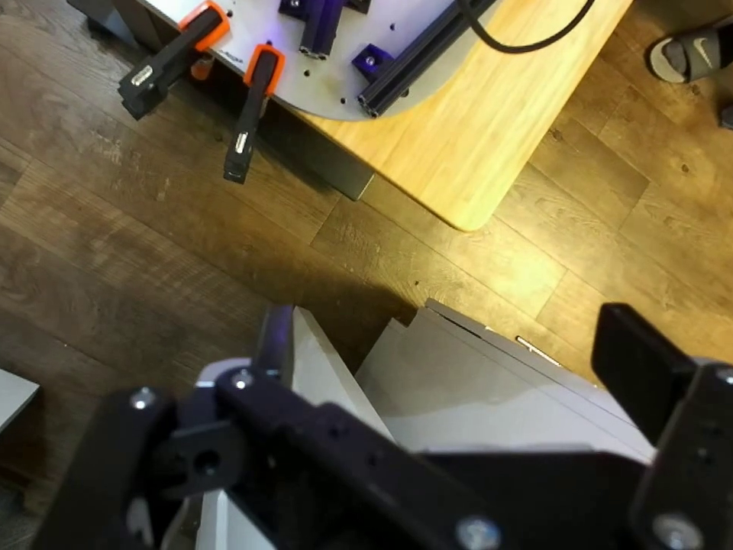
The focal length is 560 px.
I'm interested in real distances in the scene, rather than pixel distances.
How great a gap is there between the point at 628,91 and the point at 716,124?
10.99 inches

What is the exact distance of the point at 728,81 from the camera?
148.6 centimetres

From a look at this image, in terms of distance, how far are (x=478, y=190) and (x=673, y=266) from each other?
119.2 cm

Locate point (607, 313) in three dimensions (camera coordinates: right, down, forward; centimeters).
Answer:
(6.7, 1.1, 15.8)

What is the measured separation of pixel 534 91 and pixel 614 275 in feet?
3.452

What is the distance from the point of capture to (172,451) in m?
0.107

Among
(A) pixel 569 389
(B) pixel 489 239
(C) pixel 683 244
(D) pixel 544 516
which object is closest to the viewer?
(D) pixel 544 516

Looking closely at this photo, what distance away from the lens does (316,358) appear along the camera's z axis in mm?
891

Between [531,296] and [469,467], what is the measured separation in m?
1.391

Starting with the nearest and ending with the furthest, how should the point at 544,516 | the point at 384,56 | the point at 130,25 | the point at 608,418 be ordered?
the point at 544,516
the point at 384,56
the point at 608,418
the point at 130,25

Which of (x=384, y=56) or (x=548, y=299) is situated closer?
(x=384, y=56)

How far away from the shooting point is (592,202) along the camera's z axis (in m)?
1.435

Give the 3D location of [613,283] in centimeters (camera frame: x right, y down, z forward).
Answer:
(63.9, 2.1, 148.2)

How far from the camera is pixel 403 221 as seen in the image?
4.304ft

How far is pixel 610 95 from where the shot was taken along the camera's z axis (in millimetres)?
1408

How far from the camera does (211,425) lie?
0.360ft

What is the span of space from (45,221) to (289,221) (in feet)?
1.647

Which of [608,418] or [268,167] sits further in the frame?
[268,167]

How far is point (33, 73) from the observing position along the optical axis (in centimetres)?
108.2

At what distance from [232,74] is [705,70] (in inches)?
44.37

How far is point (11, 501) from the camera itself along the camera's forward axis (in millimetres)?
1200

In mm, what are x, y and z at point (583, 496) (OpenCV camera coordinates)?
(34, 34, 88)

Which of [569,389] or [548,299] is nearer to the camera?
[569,389]
